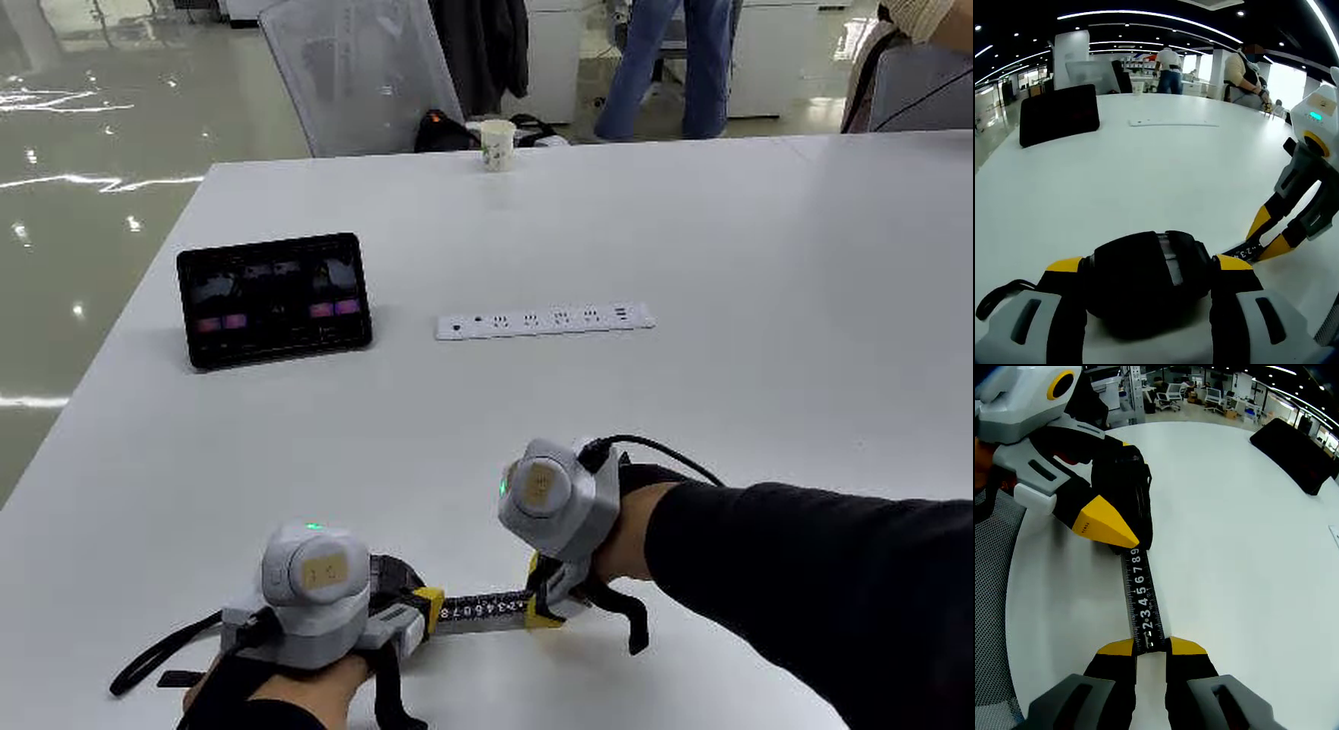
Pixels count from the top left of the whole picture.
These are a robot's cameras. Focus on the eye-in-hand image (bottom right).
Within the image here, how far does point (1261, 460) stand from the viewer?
0.26m

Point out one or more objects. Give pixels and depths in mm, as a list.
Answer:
- blade (1140,593): 120 mm

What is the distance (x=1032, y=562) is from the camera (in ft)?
0.55

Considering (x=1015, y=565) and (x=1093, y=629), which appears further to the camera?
(x=1015, y=565)

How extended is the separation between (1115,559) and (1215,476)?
18.9cm

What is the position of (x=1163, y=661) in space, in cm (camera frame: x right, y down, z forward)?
(0.6, 9.7, 11.3)

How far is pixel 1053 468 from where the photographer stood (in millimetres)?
89

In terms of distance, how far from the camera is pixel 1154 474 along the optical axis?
0.738 ft

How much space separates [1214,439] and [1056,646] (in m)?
0.45

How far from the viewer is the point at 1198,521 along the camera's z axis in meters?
0.18

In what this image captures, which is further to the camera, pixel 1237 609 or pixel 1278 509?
pixel 1278 509

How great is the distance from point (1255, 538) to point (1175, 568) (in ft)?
0.35

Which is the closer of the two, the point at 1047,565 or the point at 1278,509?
the point at 1047,565

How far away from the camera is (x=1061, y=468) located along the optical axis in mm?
94

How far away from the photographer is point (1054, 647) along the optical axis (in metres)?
0.12

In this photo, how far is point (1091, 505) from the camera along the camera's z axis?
0.10 m

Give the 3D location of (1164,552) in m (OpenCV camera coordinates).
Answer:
(0.008, 0.004, 0.164)

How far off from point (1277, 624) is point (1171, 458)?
0.935 feet
